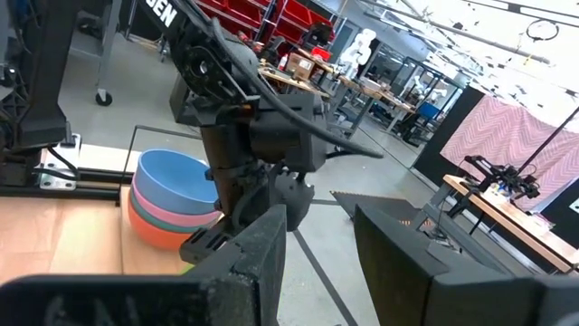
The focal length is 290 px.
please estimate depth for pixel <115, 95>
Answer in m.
about 2.65 m

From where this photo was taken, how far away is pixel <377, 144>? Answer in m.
about 5.37 m

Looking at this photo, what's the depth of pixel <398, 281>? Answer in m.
about 0.07 m

